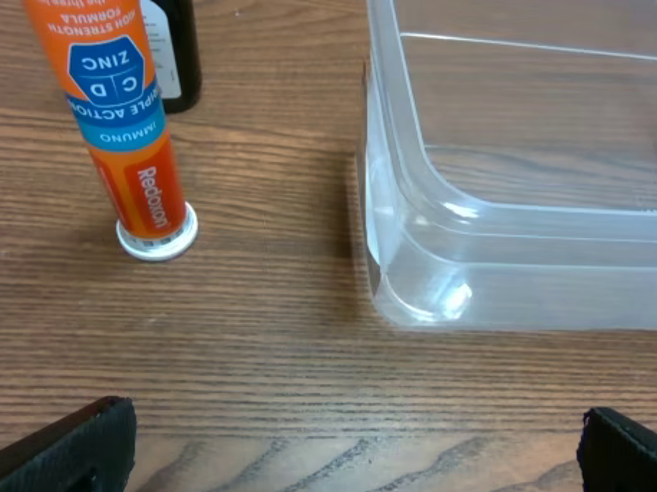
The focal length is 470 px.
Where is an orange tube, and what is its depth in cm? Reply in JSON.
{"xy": [91, 33], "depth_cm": 11.8}
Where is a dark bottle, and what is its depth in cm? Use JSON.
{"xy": [180, 66], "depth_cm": 22.9}
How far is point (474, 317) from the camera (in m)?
0.197
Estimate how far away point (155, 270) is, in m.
0.203
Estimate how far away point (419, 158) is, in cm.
12.7
